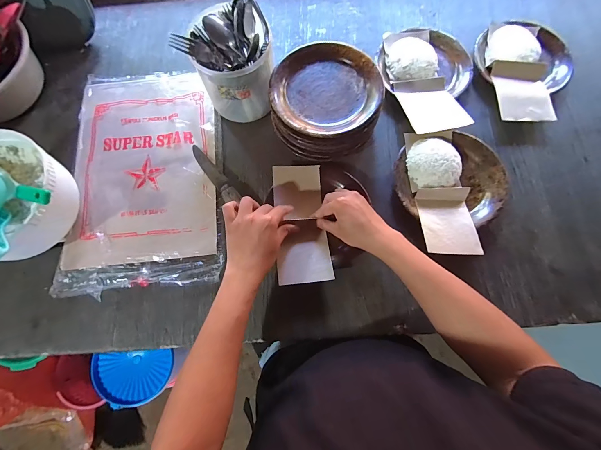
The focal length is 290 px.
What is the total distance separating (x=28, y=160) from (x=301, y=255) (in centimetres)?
48.7

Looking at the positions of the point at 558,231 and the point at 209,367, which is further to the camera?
the point at 558,231

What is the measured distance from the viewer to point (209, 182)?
1.797 ft

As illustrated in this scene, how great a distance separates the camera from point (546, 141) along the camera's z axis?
0.563 metres

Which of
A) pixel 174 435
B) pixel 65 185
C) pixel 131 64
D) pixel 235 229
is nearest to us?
pixel 174 435

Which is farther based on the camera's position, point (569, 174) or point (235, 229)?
point (569, 174)

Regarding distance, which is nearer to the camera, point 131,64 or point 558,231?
point 558,231

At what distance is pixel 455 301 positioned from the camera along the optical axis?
0.382 m

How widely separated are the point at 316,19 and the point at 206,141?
0.386 m

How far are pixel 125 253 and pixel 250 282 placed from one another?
0.265 metres

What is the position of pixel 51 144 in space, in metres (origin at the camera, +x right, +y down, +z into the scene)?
(-0.481, -0.155, 0.567)

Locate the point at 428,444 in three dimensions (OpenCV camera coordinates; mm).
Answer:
(109, 187, 250)

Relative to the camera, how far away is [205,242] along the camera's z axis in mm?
515

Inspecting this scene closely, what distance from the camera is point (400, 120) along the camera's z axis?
0.566 meters

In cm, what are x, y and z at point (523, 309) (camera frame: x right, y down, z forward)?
(36.4, 13.8, 47.8)

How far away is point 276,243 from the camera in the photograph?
0.433m

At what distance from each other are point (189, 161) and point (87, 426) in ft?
4.250

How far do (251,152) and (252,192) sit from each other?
86mm

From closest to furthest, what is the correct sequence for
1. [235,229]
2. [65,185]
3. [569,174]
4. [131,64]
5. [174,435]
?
[174,435] < [235,229] < [65,185] < [569,174] < [131,64]

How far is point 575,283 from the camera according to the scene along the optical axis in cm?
48.9

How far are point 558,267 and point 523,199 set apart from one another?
0.126 metres

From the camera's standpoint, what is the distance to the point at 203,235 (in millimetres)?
519

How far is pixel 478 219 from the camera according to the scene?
490 millimetres
